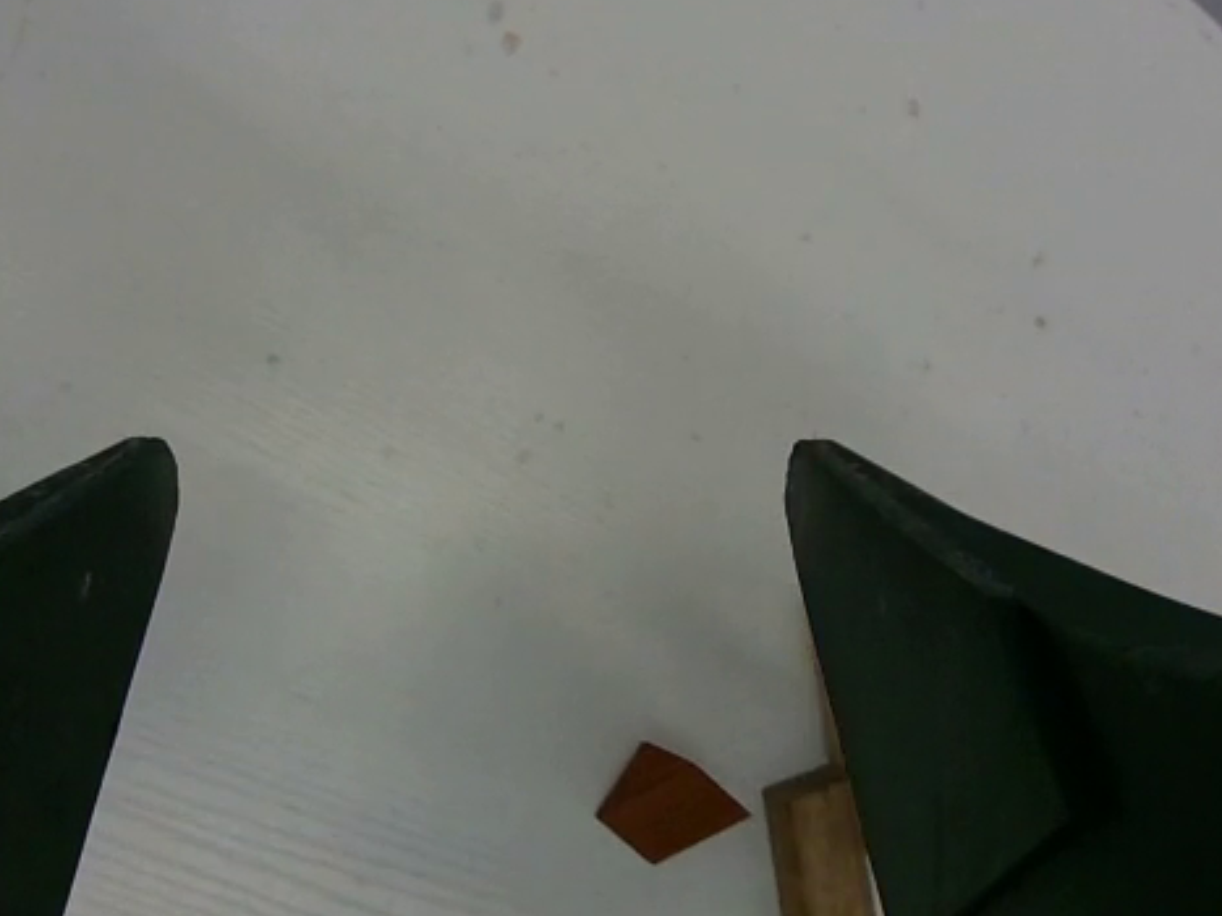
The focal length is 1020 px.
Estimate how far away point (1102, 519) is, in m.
0.44
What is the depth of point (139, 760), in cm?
27.3
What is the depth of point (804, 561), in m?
0.14
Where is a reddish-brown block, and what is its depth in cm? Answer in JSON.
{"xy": [663, 804], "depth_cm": 32.7}
